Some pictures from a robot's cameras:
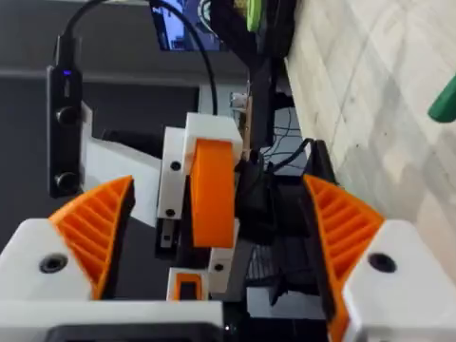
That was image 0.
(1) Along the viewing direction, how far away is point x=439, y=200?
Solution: 24.7 centimetres
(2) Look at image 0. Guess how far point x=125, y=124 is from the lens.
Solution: 297.7 centimetres
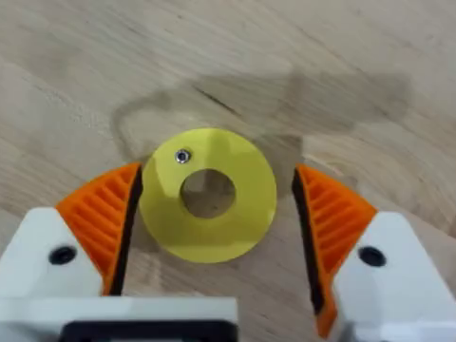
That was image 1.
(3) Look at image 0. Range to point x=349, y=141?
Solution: 39.6 centimetres
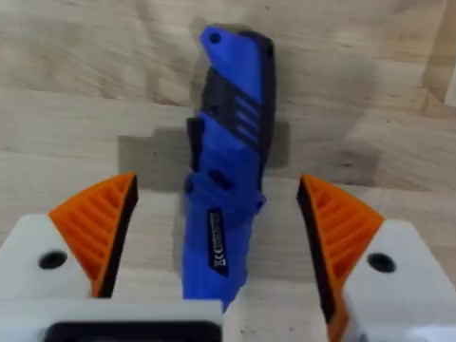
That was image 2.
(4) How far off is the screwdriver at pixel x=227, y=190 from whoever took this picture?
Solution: 22.4 centimetres
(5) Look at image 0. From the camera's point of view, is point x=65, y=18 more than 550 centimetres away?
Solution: No
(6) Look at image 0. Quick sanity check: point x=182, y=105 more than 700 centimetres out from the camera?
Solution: No
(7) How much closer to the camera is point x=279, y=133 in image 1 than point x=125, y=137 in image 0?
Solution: 9.8 centimetres
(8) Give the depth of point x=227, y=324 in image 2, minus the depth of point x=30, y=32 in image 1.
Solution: 9.0 centimetres
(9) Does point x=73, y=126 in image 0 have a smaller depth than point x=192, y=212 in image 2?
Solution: No
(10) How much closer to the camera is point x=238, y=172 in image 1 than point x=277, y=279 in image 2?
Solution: 7.4 centimetres
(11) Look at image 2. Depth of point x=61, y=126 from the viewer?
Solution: 24.3 centimetres
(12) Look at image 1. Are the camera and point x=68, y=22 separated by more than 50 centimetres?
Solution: No
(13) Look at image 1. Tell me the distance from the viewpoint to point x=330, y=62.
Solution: 24.1 centimetres
